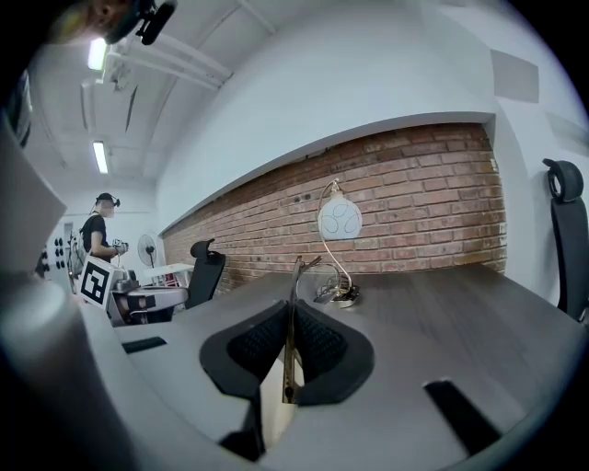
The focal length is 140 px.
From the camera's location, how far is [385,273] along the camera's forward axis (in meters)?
0.58

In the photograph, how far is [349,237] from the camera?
14.59 inches

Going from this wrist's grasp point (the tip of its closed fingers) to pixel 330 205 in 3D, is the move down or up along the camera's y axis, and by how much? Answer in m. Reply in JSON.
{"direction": "up", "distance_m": 0.131}

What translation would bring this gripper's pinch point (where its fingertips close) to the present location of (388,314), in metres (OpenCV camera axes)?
(0.276, 0.176, 0.202)

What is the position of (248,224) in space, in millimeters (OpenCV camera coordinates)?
(-355, -69, 1066)

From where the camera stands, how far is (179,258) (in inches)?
89.36

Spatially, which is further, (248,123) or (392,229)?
(248,123)

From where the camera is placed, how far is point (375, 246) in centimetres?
61.3

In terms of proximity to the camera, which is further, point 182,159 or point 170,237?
point 170,237

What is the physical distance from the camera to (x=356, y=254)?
0.66m

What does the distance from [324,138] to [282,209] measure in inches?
18.98

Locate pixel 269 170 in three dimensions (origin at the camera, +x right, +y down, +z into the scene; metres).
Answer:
(-0.153, -0.404, 0.847)

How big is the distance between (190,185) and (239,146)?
3.315ft

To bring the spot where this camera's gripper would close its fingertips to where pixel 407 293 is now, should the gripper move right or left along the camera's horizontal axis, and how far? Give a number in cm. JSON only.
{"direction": "right", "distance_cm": 40.1}

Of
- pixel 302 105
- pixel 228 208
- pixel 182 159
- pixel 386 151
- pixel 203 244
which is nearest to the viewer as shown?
pixel 386 151

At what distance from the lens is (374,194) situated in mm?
601

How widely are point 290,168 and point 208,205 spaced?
1.10 m

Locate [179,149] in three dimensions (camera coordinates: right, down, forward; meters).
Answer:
(-1.919, -1.408, 1.727)

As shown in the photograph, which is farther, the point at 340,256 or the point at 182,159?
the point at 182,159

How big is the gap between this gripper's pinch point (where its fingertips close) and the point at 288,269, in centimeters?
80.5

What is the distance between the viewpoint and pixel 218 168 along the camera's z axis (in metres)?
1.04

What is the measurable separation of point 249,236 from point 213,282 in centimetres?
44.9

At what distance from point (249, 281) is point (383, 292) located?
99.0 cm

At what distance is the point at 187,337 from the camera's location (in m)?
0.30

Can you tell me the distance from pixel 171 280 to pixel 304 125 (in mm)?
2162

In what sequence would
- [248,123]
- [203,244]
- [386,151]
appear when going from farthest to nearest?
[203,244] → [248,123] → [386,151]

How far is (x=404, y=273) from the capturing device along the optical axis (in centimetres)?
52.0
